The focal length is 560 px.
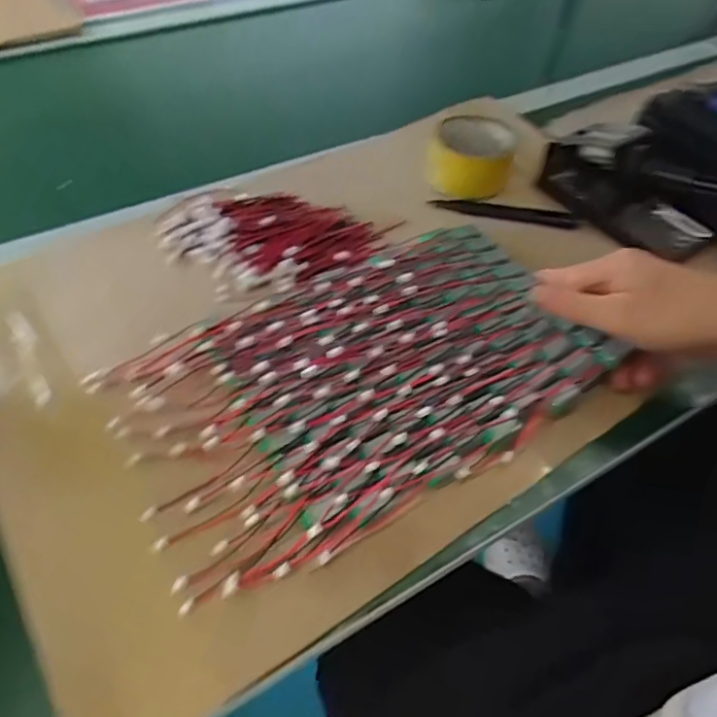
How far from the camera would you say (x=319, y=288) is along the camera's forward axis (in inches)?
18.22

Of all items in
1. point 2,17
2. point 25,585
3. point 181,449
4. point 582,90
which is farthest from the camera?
point 2,17

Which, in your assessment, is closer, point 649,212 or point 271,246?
point 271,246

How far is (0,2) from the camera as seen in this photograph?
918mm

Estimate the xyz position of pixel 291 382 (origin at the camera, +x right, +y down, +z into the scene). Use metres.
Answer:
(-0.047, 0.017, 0.398)

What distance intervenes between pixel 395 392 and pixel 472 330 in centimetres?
8.6

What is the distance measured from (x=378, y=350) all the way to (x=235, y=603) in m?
0.198

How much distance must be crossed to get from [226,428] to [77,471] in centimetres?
9.9

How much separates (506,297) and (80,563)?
0.357 metres

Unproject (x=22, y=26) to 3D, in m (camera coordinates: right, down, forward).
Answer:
(-0.531, -0.524, 0.885)

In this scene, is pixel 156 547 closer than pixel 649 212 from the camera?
Yes

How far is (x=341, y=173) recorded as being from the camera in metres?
0.591

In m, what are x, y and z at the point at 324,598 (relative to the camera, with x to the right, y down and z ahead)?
(-0.020, 0.140, 0.327)

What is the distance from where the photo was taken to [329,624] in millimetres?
321

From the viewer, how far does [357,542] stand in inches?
13.58

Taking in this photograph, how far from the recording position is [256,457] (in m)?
0.369

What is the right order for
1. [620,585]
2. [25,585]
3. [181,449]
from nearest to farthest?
[25,585] < [181,449] < [620,585]

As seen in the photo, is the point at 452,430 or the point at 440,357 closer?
the point at 452,430

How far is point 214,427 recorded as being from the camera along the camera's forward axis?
14.89 inches

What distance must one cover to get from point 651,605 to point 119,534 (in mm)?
417

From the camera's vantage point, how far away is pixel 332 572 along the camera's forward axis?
1.098ft

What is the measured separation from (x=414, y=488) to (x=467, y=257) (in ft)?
0.730

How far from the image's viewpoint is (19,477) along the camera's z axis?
0.365m
